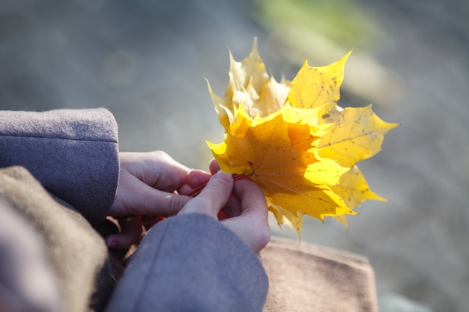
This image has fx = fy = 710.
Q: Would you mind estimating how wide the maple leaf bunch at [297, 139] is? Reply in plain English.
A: Around 19.0 cm across.
